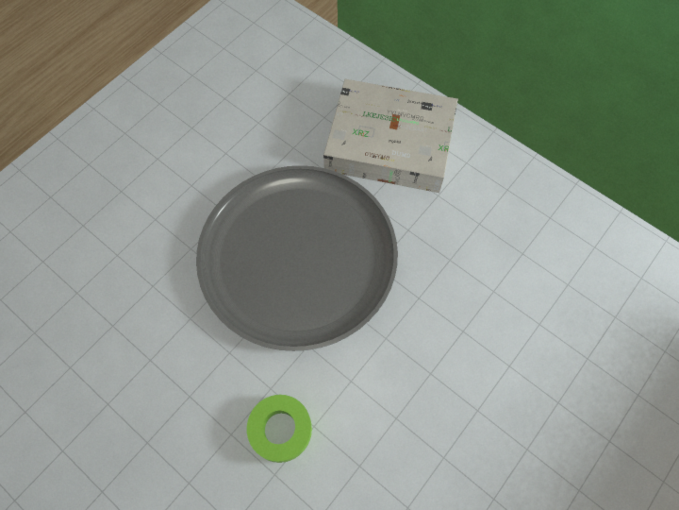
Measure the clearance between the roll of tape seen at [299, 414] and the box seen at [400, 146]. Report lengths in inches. 10.8 inches.
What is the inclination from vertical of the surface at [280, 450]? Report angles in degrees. 90 degrees.
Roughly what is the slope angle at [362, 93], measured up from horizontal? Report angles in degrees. 0 degrees.
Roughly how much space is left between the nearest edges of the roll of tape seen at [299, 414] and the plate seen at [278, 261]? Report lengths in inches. 1.8 inches.
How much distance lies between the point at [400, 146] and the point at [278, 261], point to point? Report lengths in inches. 7.7 inches.
